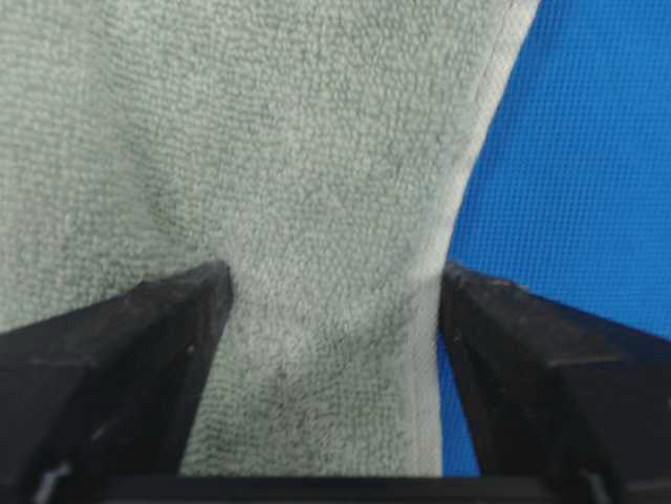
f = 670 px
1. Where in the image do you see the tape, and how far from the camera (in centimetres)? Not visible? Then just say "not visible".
not visible
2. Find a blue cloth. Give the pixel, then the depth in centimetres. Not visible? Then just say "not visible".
(587, 135), 16.4 centimetres
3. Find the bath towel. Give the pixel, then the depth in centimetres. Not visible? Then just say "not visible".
(262, 158), 15.3 centimetres
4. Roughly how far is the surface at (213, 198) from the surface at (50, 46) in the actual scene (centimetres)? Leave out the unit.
5.0
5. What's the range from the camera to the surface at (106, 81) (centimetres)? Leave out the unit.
15.3
